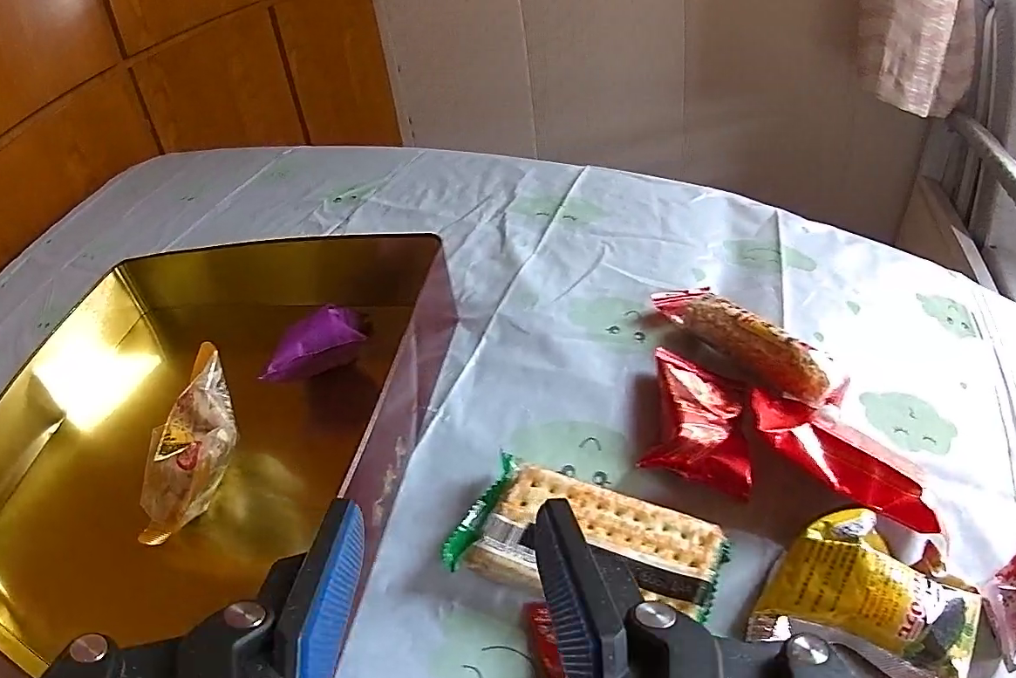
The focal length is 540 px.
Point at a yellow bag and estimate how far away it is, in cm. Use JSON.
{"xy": [870, 589], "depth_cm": 13.4}
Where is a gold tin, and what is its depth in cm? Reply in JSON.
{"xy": [30, 376], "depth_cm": 29.1}
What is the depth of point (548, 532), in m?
0.102
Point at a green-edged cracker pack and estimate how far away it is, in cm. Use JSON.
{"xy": [622, 523], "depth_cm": 19.0}
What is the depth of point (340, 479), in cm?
24.5
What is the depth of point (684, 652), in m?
0.065
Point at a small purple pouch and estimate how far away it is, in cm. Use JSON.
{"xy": [317, 353], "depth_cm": 27.1}
